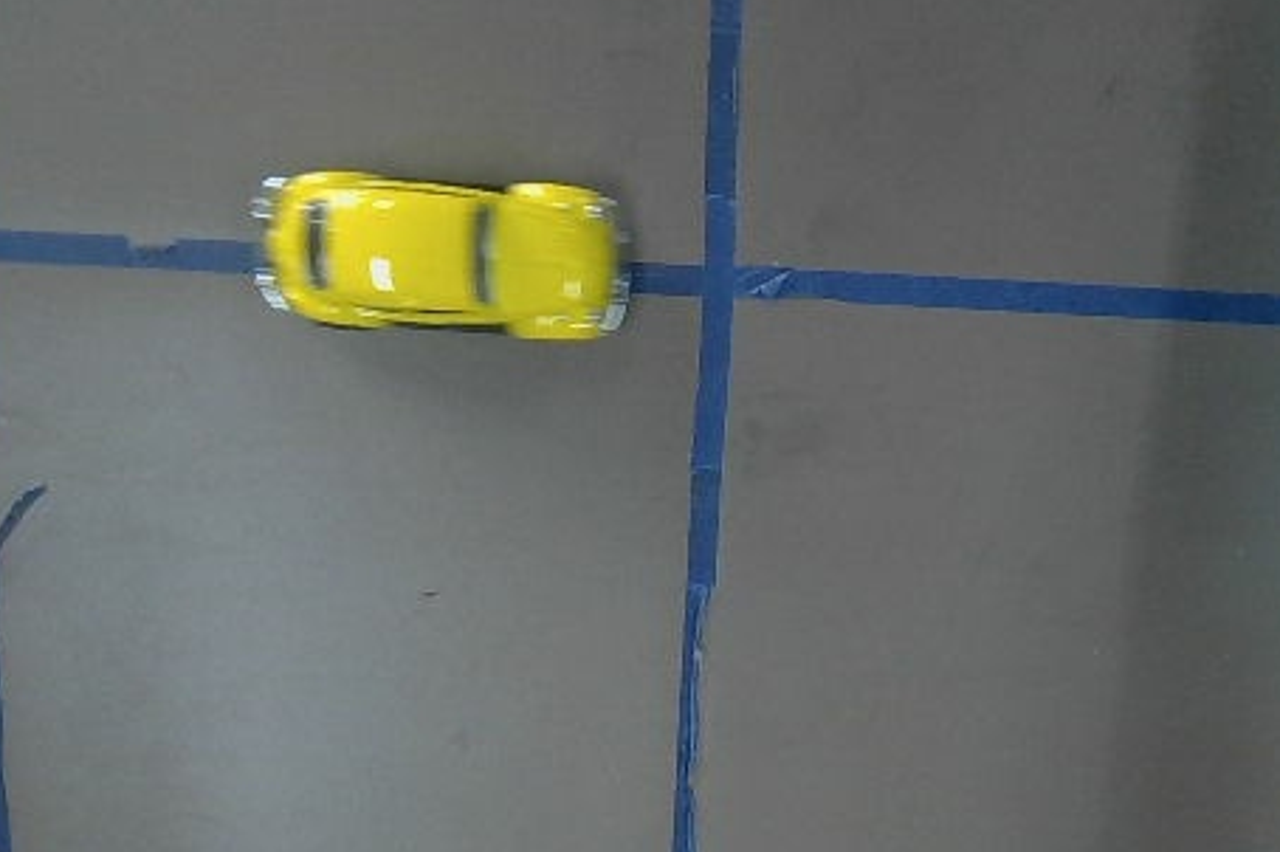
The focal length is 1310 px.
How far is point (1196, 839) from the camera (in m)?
0.483
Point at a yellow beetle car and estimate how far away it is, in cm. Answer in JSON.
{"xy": [367, 249], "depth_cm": 39.8}
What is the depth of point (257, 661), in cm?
45.6
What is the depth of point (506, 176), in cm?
42.5
